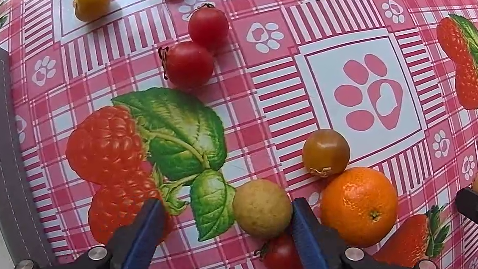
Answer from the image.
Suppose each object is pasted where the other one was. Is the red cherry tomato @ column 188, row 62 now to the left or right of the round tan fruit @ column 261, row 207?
right
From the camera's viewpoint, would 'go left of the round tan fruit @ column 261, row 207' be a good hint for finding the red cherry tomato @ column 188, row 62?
yes
